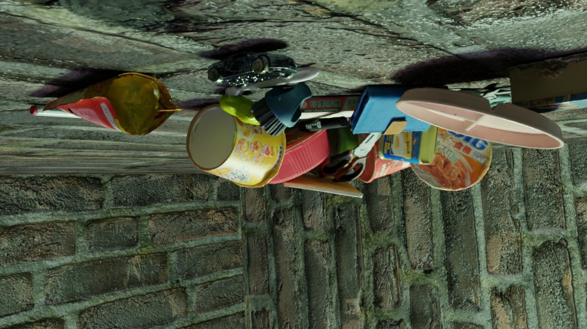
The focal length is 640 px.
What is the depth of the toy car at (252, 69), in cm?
67.2
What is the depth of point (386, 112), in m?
0.96
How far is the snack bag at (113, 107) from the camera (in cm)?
82.1
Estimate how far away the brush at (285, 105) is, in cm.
84.2
